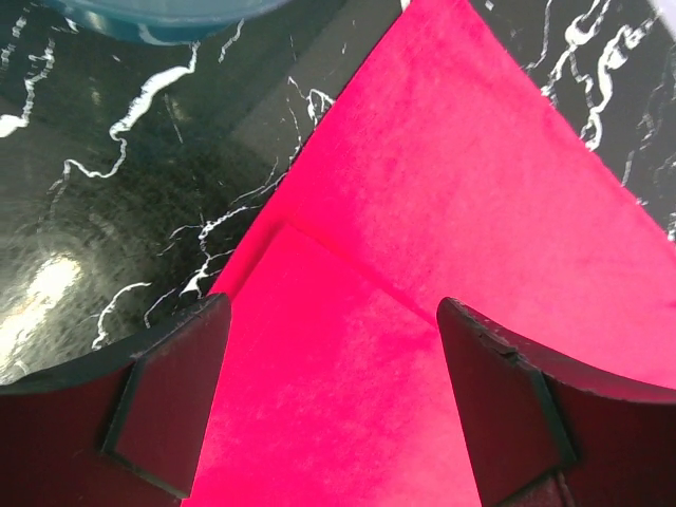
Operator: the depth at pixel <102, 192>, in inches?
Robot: That's 7.1 inches.
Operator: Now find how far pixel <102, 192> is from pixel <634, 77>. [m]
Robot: ~0.403 meters
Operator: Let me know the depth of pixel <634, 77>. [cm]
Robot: I'd say 33.9 centimeters.
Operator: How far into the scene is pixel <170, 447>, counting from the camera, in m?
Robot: Estimated at 0.098 meters.
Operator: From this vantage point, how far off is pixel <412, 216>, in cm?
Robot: Approximately 24.1 centimeters.
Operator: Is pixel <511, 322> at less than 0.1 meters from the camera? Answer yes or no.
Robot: no
